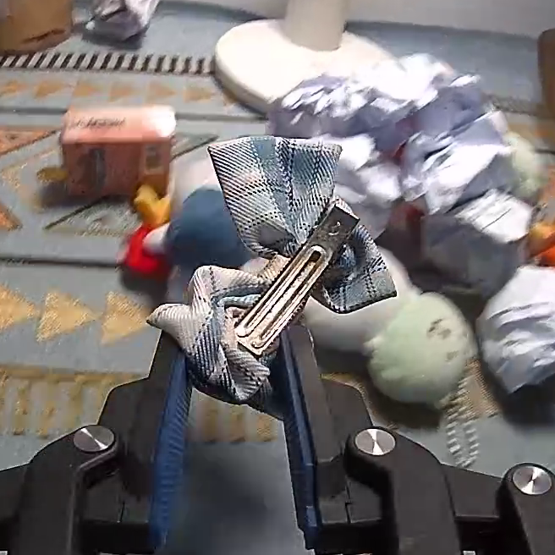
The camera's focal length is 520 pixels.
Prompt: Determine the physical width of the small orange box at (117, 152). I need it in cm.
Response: I'd put it at 5.5 cm.

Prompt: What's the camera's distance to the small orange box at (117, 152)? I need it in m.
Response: That's 0.256 m.

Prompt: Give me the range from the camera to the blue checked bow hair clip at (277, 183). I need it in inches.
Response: Looks like 5.9 in.

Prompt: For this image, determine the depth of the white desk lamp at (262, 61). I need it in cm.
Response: I'd estimate 38.4 cm.

